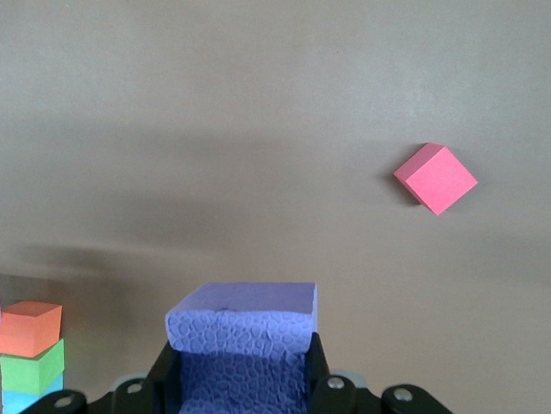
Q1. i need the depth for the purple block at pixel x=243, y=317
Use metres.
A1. 0.135 m

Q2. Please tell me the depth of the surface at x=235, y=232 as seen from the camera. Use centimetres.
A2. 52.5 cm

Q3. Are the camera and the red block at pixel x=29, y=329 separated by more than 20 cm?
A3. Yes

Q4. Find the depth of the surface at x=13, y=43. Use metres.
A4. 0.485 m

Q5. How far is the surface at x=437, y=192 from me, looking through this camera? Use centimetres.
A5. 43.5 cm

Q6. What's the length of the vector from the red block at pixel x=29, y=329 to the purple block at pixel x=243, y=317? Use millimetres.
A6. 521 mm

